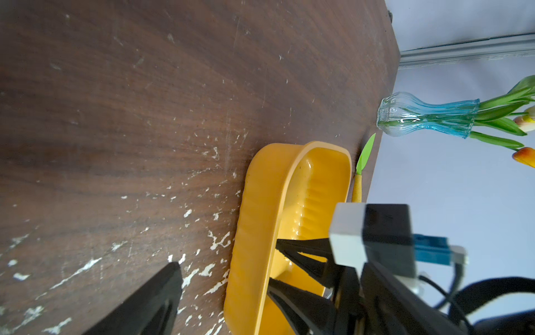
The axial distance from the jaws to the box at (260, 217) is 0.071 m.
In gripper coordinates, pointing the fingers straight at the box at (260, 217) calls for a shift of 0.008 m left and 0.030 m down.
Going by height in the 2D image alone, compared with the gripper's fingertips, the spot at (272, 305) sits lower.
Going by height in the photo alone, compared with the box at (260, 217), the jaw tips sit lower.
